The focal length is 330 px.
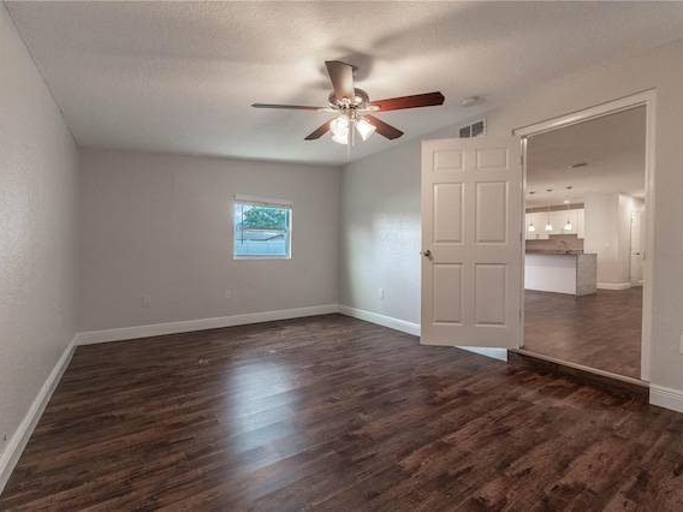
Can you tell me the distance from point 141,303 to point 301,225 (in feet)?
8.21

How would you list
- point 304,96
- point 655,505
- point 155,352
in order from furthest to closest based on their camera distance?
point 155,352
point 304,96
point 655,505

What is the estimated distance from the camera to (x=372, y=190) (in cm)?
496

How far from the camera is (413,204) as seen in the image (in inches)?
166

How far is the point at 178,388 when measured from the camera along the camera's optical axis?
8.95 feet

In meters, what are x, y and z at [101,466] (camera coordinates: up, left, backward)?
(-1.10, 1.24, -1.77)

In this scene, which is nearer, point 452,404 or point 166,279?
point 452,404

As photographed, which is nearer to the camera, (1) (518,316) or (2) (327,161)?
(1) (518,316)

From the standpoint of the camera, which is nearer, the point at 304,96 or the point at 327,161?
the point at 304,96

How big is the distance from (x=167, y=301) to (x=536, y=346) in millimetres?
4557

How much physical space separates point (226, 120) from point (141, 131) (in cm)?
104

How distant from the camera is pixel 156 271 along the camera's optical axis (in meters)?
4.56

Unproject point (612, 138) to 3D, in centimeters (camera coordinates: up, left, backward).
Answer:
(149, -346, -411)

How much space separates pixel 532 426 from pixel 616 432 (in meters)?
0.47

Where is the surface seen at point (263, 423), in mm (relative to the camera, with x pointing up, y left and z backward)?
(-1087, 499, -2167)

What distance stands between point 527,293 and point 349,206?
4.87m

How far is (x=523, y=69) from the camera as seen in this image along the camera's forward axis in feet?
8.20

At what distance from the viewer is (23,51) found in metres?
2.14

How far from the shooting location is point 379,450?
1848mm

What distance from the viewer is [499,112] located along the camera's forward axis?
321 centimetres

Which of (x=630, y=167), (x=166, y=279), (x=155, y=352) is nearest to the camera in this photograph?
(x=155, y=352)

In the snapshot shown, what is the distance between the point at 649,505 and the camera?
1.40 m

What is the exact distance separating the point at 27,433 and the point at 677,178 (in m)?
4.41
